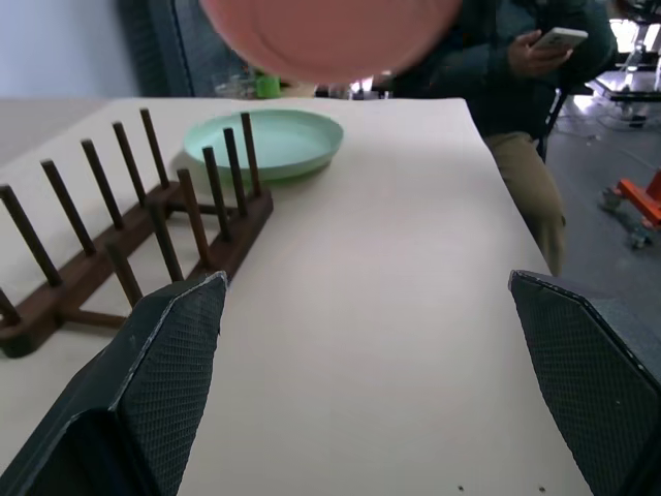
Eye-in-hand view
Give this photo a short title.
Dish rack and plates on a white table
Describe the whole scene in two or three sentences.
A dark wooden rack with upright pegs stands on a white tabletop, with a pale green plate behind it and a pink plate-like object at the top of the view. The two dark jaws of a gripper reach in from the lower left and right. In the background, a person in a dark jacket and tan trousers sits holding a phone.
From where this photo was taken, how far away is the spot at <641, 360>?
~2.4 inches.
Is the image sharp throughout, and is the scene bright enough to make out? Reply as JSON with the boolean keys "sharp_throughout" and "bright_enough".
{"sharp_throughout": false, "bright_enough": true}
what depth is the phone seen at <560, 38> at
~30.7 inches.
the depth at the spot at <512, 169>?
~35.7 inches.
